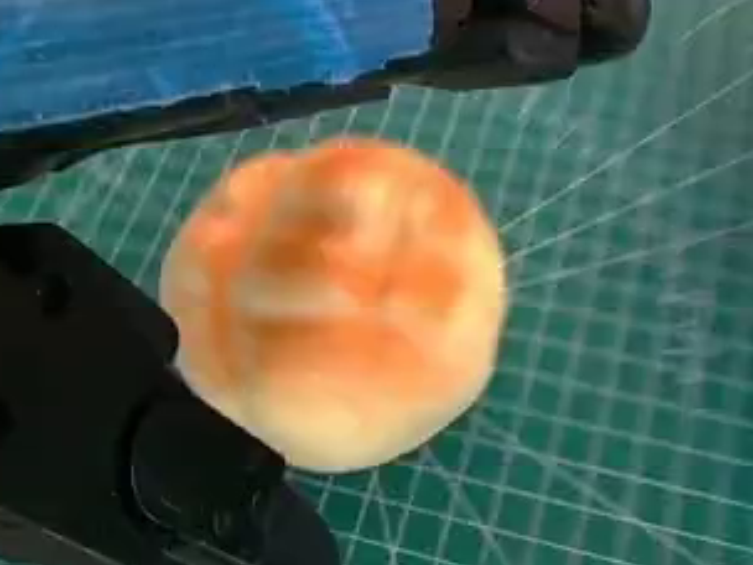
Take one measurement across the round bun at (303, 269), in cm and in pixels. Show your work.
Actual size ~ 7.8 cm
Edges: (204, 196), (480, 398)
Size in pixels = sqrt((480 - 204)**2 + (398 - 196)**2) = 342 px
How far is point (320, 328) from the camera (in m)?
0.197
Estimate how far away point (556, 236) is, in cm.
25.5
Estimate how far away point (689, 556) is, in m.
0.211
